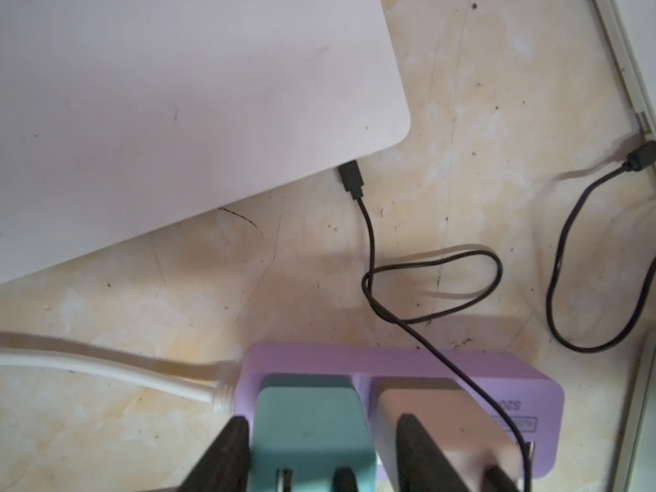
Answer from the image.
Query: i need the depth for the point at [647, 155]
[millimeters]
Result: About 170 millimeters.
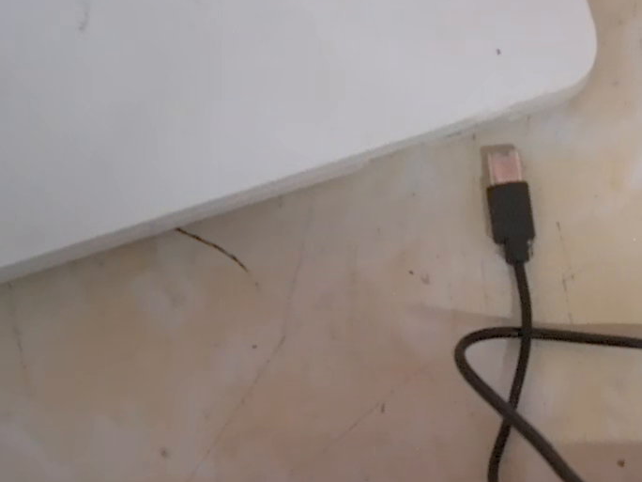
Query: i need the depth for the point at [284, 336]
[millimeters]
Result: About 151 millimeters.
